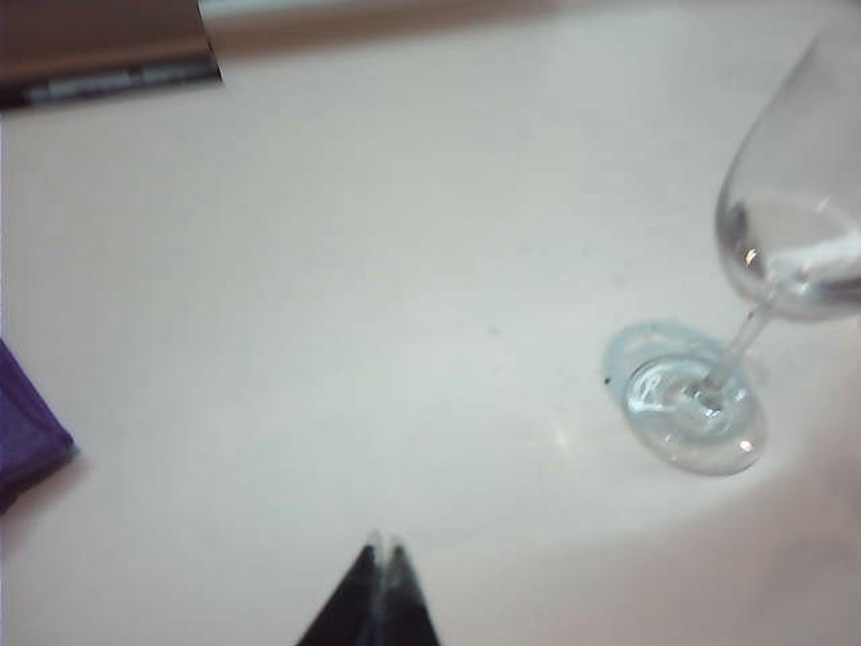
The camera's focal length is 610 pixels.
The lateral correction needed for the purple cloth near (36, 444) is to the left.
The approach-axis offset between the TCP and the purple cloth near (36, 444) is 0.151 metres.
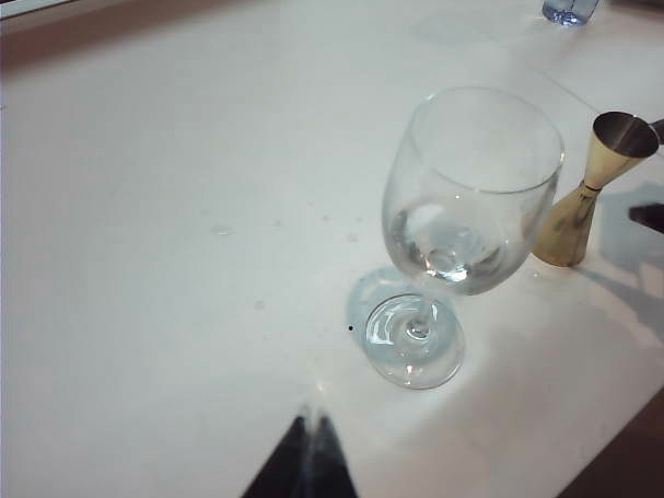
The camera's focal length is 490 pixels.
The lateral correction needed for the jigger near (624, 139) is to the right.
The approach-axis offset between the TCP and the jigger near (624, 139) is 0.265 metres.
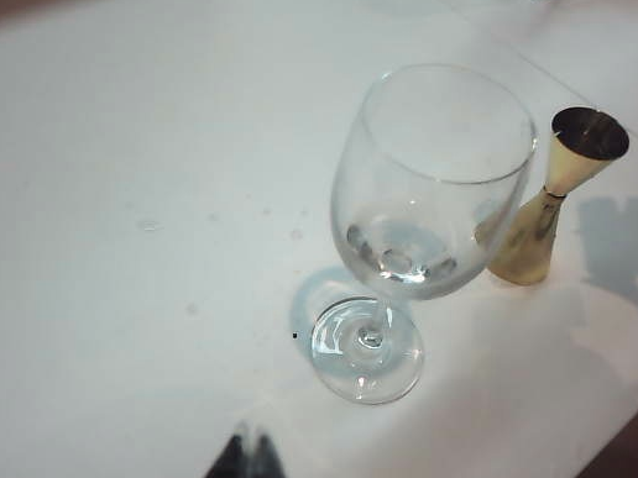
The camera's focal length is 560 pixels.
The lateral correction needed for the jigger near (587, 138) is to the right.
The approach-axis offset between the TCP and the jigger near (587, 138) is 0.254 metres.
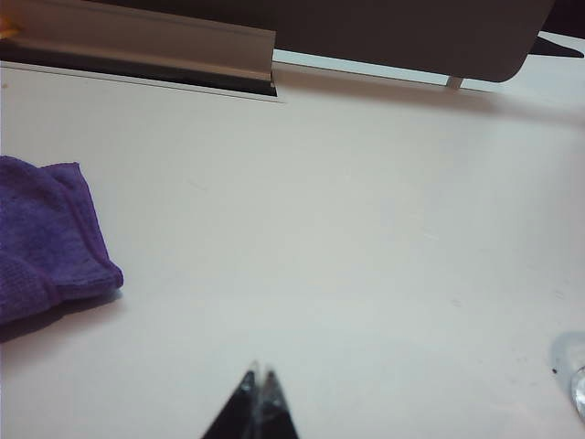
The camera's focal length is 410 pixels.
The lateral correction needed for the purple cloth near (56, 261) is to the left.
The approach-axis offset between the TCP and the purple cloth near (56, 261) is 0.143 metres.
